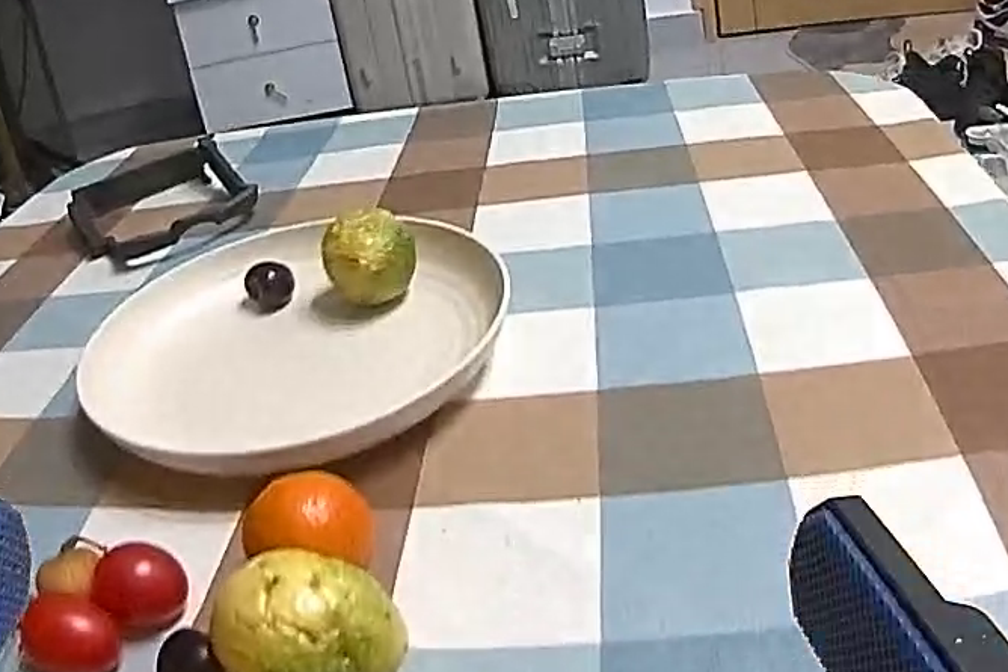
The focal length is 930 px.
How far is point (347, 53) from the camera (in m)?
1.977
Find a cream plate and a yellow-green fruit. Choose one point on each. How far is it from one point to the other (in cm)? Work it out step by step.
Cream plate: pixel (195, 381), depth: about 41.9 cm
Yellow-green fruit: pixel (370, 251), depth: about 42.1 cm
Gap in the image plane: about 10.1 cm
Depth gap = 42.1 - 41.9 = 0.2 cm
Total distance = sqrt(gap in the image plane^2 + depth gap^2) = sqrt(10.1^2 + 0.2^2) = 10.1 cm
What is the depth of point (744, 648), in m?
0.234
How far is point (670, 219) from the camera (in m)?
0.485
